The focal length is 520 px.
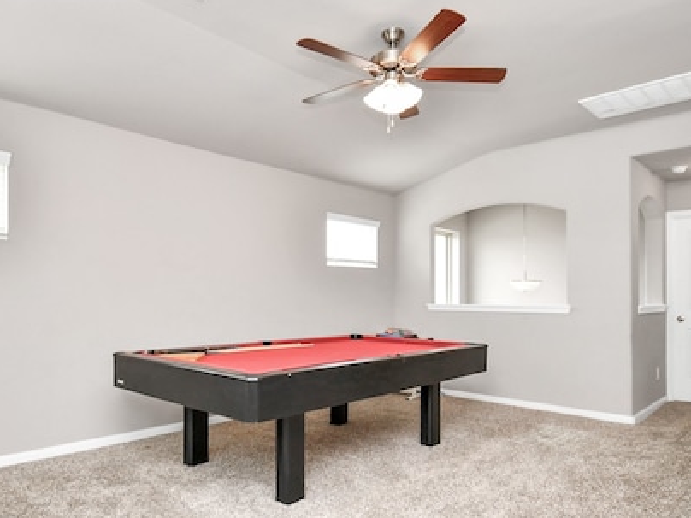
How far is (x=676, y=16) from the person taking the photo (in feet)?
10.3

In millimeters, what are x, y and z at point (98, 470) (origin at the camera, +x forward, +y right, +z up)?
(3042, -1536, -1318)

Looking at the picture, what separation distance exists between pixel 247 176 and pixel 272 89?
114 centimetres

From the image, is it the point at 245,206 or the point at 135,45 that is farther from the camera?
the point at 245,206

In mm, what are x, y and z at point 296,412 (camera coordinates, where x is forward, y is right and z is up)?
(2455, -238, -738)

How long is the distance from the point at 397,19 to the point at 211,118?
64.1 inches

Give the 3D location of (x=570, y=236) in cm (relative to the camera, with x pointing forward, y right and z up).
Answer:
(515, 206, 19)

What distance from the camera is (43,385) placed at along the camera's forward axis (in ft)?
10.8

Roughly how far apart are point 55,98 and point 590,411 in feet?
16.3

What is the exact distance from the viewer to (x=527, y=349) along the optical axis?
528 centimetres

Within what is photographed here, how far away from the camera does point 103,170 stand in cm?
373

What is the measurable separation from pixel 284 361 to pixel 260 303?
6.14 feet

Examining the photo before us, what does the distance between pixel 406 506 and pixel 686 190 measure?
15.9 ft

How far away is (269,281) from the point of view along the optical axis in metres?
4.92

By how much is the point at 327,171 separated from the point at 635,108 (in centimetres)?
263

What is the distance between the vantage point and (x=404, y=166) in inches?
223

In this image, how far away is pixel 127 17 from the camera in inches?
110

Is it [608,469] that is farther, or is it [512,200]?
[512,200]

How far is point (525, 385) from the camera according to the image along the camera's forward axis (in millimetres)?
5273

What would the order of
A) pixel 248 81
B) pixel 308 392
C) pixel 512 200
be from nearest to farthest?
1. pixel 308 392
2. pixel 248 81
3. pixel 512 200

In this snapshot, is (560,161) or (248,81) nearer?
(248,81)

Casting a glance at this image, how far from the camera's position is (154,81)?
11.1 ft

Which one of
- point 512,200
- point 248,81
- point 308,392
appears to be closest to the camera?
point 308,392
